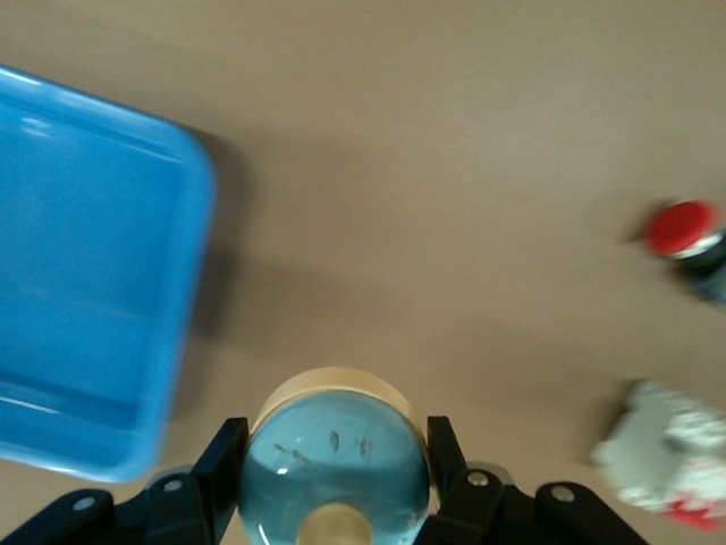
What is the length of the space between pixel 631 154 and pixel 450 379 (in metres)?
0.19

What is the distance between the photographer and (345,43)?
258 millimetres

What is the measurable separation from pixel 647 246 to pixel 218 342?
0.996 feet

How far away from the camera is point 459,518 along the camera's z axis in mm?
92

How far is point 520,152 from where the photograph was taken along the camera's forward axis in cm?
27.4

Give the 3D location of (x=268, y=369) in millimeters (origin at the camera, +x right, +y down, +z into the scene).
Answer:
(-72, 70, 324)

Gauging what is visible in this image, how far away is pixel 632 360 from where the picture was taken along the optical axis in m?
0.32

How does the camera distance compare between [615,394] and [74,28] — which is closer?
[74,28]

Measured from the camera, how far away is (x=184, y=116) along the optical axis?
0.890ft

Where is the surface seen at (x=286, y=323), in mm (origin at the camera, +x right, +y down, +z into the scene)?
(-56, 35, 312)

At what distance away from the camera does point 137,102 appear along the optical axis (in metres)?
0.27

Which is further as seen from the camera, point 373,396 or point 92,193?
point 92,193

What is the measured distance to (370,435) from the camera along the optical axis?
126 millimetres

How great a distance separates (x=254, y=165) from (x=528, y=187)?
17.6 centimetres

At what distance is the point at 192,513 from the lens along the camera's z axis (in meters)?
0.10

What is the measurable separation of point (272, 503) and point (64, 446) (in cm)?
28.8

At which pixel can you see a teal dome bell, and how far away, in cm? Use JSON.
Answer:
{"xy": [336, 460], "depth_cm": 12.1}

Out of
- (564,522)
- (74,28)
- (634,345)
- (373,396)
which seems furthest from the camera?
(634,345)
